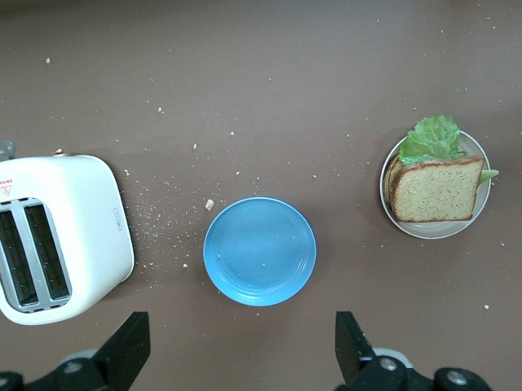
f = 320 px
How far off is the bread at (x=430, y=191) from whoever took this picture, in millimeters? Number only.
530

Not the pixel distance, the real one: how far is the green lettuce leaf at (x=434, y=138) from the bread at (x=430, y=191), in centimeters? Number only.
8.9

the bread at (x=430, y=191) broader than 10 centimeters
yes

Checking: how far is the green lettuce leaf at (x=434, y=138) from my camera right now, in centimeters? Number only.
52.5

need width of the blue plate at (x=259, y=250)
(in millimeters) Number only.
196

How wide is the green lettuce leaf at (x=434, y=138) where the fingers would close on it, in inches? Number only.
3.7

